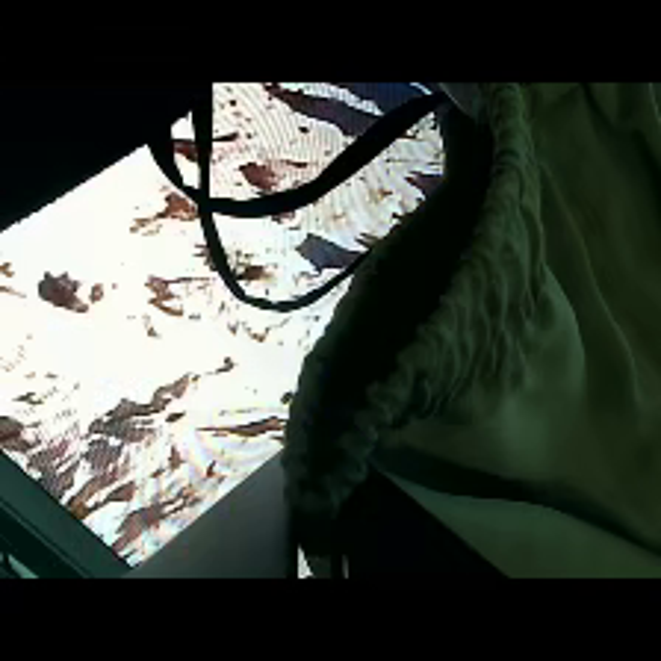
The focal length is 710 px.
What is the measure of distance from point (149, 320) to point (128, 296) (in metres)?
0.011

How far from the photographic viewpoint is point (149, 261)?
233 mm

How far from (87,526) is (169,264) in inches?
3.71

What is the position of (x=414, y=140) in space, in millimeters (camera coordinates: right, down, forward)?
(39, -75, 263)

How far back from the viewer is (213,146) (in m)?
0.233

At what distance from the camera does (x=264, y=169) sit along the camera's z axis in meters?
0.242

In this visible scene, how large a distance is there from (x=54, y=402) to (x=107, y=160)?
79 mm

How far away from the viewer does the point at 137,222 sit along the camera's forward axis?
0.229 meters

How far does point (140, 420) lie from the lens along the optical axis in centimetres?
24.2

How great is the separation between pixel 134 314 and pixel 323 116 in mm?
94

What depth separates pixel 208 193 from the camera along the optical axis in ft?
0.774

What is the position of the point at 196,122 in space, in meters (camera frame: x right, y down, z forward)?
(-0.036, -0.071, 0.229)

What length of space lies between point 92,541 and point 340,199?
148 millimetres

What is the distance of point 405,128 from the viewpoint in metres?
0.260

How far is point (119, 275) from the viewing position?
9.05 inches

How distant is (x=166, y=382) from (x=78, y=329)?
1.37 inches

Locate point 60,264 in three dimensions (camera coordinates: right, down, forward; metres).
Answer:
(-0.077, -0.024, 0.222)

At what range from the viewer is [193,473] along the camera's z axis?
25.3cm
